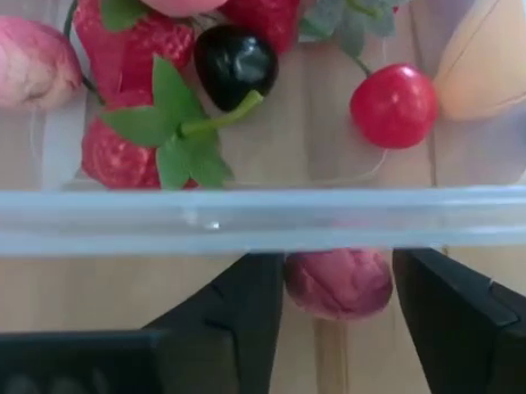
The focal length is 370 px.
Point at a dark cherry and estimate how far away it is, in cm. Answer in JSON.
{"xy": [237, 62], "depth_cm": 10.4}
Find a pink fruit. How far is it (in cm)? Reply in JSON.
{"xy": [22, 63], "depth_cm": 9.6}
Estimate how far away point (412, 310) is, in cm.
9.2
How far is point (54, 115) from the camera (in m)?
0.120
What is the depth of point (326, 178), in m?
0.124
